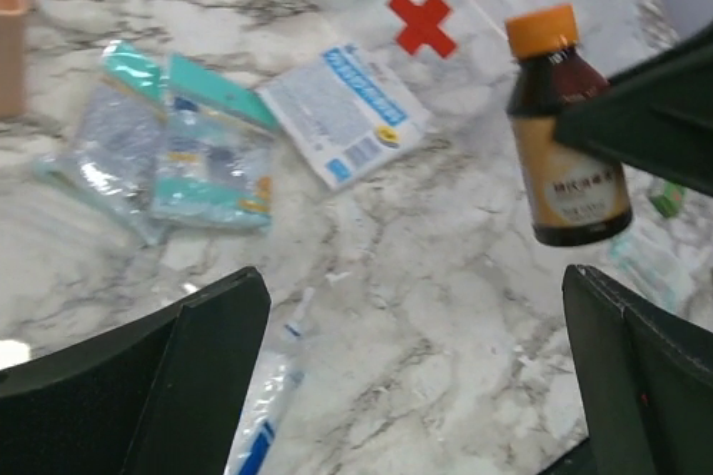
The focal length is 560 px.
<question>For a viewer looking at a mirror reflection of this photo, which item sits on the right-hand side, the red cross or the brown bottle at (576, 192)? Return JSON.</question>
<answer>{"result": "the red cross"}</answer>
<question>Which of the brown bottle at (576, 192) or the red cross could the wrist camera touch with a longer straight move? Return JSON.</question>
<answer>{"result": "the red cross"}</answer>
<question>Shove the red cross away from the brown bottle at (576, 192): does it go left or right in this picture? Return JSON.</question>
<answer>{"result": "left"}</answer>
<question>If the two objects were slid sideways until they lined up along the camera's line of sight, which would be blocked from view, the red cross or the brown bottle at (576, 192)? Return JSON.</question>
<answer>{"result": "the red cross"}</answer>
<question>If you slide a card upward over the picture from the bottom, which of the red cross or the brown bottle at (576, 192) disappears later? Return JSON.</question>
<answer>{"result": "the red cross"}</answer>
